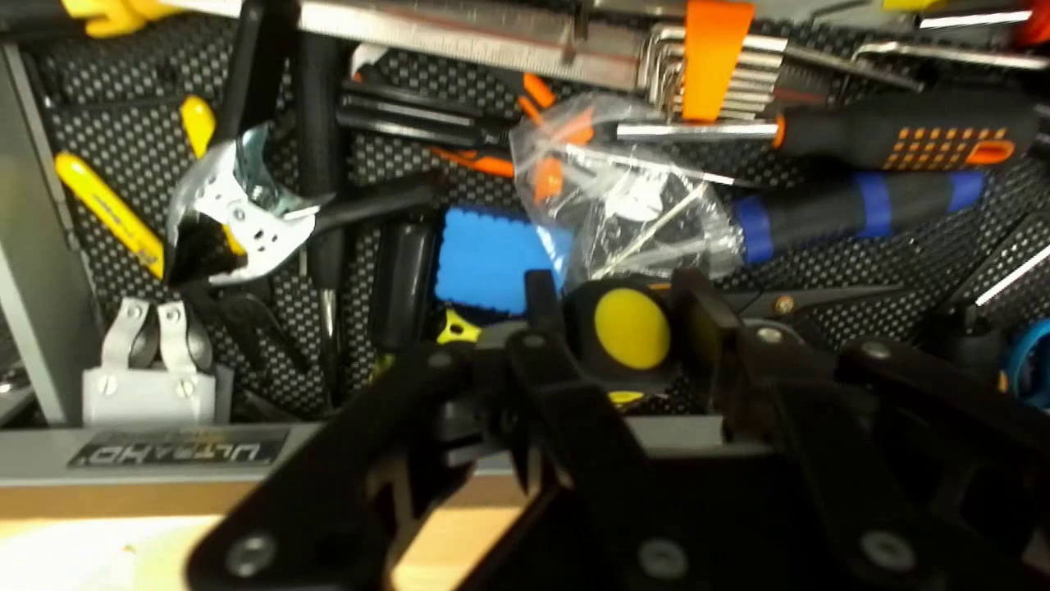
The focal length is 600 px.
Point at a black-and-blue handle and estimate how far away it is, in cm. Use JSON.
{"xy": [873, 203], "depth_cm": 27.8}
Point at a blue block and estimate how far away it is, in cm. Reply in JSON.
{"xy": [494, 249], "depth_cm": 29.7}
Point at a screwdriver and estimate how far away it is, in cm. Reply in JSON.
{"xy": [949, 130], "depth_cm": 26.0}
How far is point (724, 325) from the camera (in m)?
0.13
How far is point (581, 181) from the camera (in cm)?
27.6
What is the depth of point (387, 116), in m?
0.27
